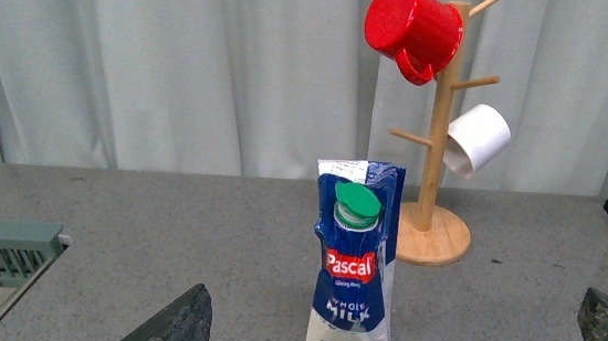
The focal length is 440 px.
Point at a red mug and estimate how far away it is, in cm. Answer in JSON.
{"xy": [413, 29], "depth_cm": 38.7}
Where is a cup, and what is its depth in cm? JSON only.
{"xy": [478, 136], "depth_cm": 51.3}
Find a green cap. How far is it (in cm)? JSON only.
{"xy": [357, 208], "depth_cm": 29.4}
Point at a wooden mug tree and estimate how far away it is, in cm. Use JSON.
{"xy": [433, 236], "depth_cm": 58.4}
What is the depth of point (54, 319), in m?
0.450
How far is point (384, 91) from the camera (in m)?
0.615
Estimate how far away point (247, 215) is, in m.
0.622
